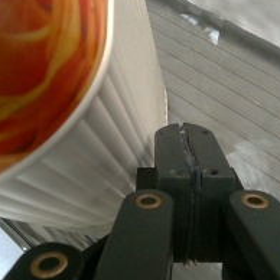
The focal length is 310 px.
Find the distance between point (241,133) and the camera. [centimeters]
16.4 centimeters

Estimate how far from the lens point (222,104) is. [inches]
6.8 inches

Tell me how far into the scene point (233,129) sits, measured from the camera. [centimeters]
16.6 centimeters

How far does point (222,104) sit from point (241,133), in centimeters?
2.0 centimeters

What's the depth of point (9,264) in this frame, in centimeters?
16.3 centimeters

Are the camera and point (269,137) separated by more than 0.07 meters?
Yes

